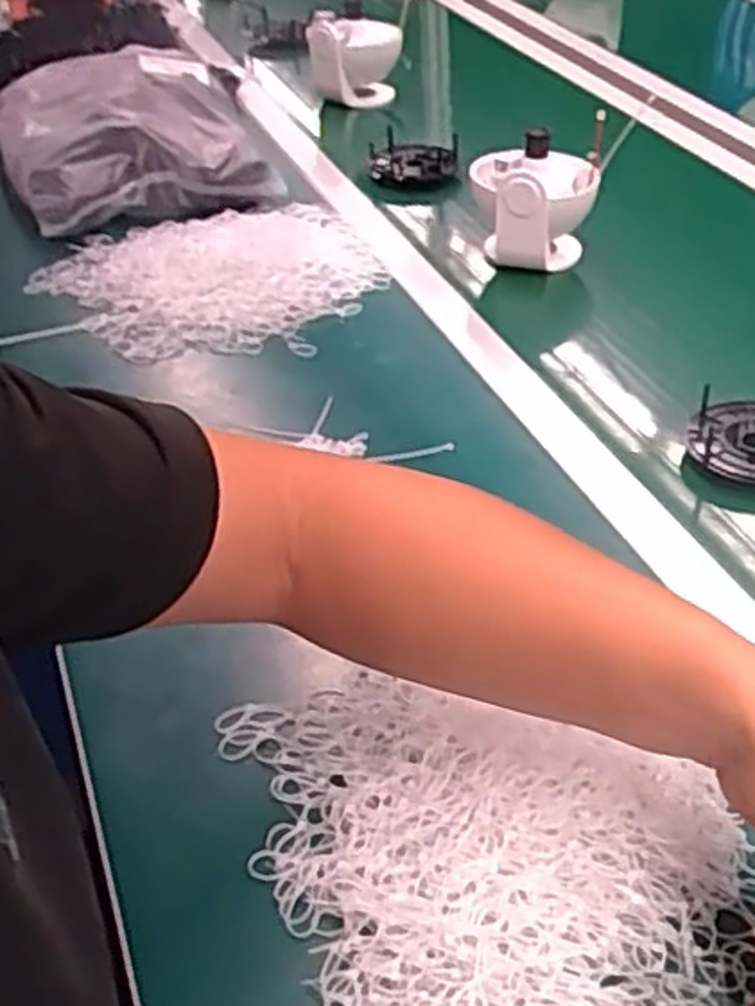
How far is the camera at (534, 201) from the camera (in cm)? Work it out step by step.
Edges: (536, 128), (536, 273)
True span ~ 13.5 cm
Span in pixels = 273 - 128 = 145 px
Focal length ~ 1020 px
Depth = focal length * true span / span in pixels = 1020 * 13.5 / 145 = 95.0 cm
